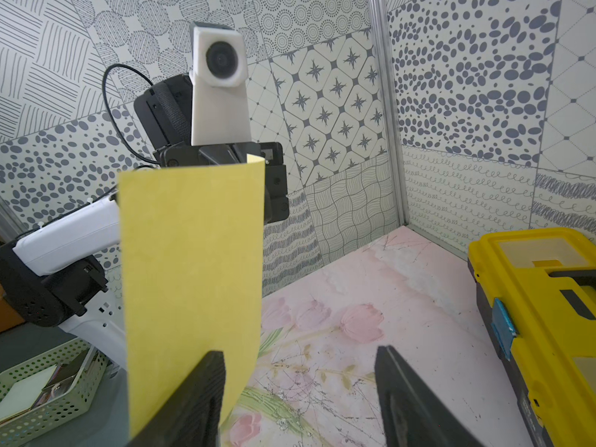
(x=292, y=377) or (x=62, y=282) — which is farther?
(x=292, y=377)

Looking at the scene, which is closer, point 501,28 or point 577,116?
point 577,116

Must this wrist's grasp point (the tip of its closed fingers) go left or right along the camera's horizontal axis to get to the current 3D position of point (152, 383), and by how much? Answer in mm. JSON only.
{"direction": "left", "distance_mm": 43}

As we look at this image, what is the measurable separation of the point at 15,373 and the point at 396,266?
1.161 m

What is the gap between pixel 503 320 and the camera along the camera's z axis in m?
0.381

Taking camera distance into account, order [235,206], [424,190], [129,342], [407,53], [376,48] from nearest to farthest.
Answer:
[129,342], [235,206], [407,53], [376,48], [424,190]

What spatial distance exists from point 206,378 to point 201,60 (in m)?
0.174

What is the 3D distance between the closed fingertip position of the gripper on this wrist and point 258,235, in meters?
0.055

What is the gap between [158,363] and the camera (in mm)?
75

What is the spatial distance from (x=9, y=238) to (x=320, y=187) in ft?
2.571

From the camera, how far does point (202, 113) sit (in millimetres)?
192

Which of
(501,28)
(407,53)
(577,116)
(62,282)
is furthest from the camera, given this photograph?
(407,53)

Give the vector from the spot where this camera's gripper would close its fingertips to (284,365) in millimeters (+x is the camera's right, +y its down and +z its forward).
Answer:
(-34, 263, 501)

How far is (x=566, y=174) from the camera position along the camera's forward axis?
438 mm

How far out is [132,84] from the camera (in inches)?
21.96

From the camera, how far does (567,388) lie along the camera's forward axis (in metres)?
0.269

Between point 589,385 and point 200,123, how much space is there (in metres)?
0.457

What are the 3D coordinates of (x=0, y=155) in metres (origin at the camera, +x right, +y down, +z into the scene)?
(-0.641, -0.136, 0.534)

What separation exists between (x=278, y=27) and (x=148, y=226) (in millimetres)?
709

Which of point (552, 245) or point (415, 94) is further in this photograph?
point (415, 94)

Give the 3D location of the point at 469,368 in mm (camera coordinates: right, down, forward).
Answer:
(324, 256, 477)

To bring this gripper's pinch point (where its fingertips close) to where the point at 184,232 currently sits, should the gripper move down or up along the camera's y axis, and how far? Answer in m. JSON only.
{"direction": "up", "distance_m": 0.046}

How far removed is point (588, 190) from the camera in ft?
1.370

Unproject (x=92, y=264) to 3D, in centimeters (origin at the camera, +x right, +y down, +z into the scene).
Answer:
(-34.8, 6.4, 42.4)

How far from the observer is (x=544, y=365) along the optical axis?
0.300 m

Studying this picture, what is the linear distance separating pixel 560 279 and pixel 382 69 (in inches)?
24.77

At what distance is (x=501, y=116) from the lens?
0.498 meters
